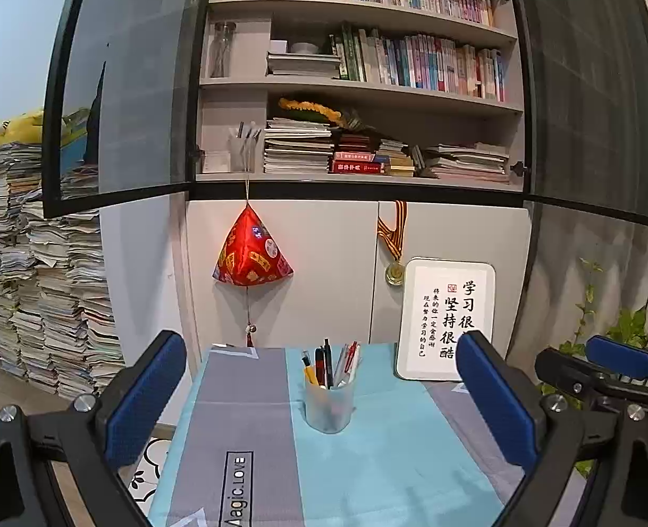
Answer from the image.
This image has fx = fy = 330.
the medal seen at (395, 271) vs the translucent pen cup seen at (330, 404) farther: the medal
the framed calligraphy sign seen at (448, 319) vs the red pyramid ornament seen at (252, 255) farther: the red pyramid ornament
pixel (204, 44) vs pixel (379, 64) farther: pixel (379, 64)
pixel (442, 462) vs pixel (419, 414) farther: pixel (419, 414)
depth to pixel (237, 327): 91 centimeters
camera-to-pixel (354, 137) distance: 96 centimeters
